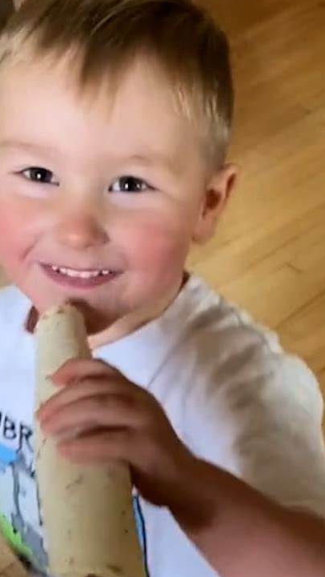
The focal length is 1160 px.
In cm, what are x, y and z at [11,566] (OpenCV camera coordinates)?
(-15, 28, 118)

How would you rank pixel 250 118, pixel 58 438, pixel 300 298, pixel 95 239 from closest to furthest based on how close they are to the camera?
pixel 58 438 < pixel 95 239 < pixel 300 298 < pixel 250 118

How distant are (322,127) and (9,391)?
1.08 m

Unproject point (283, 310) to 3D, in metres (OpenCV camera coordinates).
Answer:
(0.15, 0.03, 1.47)

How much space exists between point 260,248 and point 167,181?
0.88 metres

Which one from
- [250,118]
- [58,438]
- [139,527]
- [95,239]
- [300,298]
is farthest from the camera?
[250,118]

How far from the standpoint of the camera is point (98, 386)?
56 cm

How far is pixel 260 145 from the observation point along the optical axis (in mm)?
1778

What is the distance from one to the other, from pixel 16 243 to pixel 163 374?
0.14 m

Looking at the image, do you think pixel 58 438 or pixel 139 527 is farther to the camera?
pixel 139 527

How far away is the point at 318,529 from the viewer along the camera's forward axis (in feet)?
2.12

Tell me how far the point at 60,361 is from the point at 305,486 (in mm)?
168

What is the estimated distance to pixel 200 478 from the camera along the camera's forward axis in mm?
603

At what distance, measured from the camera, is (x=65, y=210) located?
0.67 m

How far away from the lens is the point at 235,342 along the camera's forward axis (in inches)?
30.3

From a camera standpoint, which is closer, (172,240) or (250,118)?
(172,240)

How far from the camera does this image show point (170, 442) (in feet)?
1.89

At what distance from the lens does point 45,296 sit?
716mm

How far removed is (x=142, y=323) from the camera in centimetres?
79

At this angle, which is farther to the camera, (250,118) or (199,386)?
(250,118)

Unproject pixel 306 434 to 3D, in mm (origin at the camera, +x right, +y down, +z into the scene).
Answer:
(88, 89, 710)

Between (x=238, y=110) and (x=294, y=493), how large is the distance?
1252 millimetres

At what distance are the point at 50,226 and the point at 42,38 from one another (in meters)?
0.12
